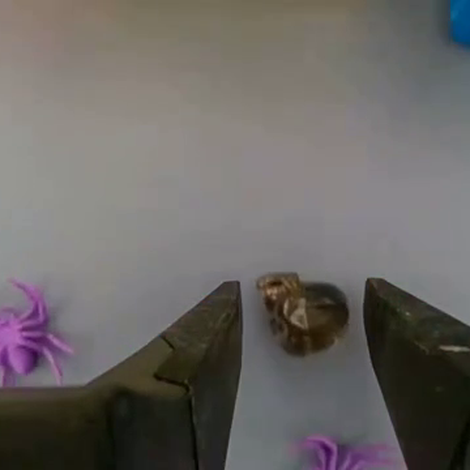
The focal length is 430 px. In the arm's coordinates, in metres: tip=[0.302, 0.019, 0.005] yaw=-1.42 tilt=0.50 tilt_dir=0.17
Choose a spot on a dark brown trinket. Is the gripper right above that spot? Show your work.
Dark brown trinket: at (304, 313)
Spot straight below the gripper: (300, 307)
Gap right in the picture ≈ 0.002 m
Gap up in the picture ≈ -0.001 m
Picture right, in the arm's axes = (cos(yaw), sin(yaw)) = (cos(-1.42), sin(-1.42)) = (0.150, -0.989)
Picture up, in the arm's axes = (-sin(yaw), cos(yaw)) = (0.989, 0.150)
Move = gap right × picture right + gap up × picture up = 0.002 × (0.150, -0.989) + (-0.001) × (0.989, 0.150) = (-0.001, -0.002) m
Target = tip + move = (0.302, 0.019) + (-0.001, -0.002) = (0.301, 0.017) m
Distance to move = √((-0.001)² + (-0.002)²) = 0.002 m
Lined up (within 0.02 m)? 0.002 < 0.02, so yes
